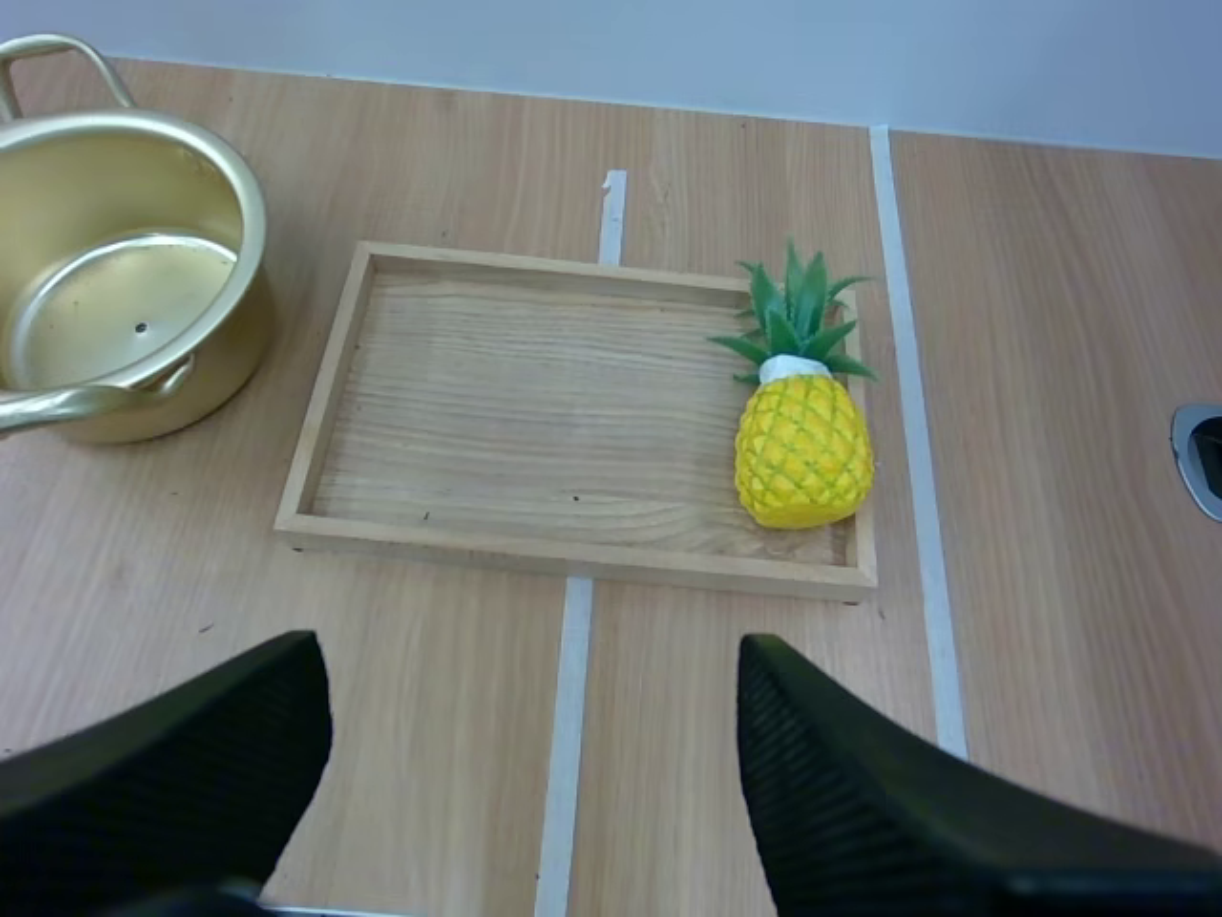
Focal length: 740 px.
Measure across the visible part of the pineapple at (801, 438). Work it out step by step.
Physical size ≈ 10.9 cm
Opposite edges: (784, 288), (812, 525)
Apparent size = sqrt((812 - 784)^2 + (525 - 288)^2) = 239 px
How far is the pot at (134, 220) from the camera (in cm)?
34.9
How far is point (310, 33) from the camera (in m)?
0.438
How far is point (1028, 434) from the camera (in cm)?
38.2
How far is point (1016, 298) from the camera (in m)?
0.418
